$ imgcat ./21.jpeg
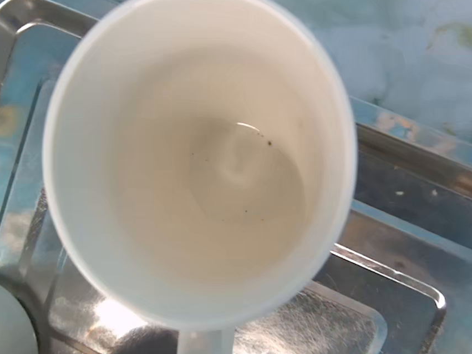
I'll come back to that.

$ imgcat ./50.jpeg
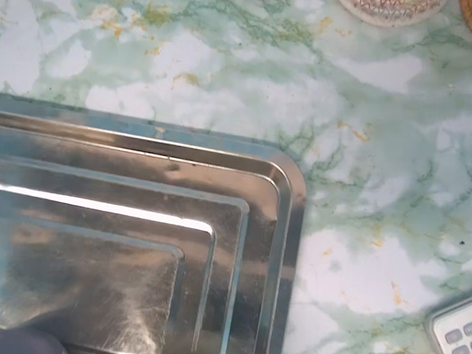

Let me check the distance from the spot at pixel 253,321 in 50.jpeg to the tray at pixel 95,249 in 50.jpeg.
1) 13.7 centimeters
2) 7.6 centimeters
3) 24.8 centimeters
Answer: 1
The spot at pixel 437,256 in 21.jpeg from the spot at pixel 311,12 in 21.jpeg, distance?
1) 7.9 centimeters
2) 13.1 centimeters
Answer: 2
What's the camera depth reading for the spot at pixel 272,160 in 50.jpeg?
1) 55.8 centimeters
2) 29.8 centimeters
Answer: 2
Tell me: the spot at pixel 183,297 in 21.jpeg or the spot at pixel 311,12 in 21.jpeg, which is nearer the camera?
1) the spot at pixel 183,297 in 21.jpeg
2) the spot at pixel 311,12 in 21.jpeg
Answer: 1
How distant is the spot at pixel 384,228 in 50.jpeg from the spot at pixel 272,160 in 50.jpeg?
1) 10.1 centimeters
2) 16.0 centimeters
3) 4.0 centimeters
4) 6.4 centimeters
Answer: 1
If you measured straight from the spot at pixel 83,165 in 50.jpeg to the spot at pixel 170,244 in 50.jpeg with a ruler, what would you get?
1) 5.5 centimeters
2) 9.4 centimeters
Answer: 2
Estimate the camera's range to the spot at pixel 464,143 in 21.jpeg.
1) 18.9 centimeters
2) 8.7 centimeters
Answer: 1
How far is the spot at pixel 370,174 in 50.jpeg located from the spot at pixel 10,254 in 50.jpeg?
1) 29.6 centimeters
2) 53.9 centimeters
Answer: 1
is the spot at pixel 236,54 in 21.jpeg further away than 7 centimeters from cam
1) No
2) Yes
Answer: 2
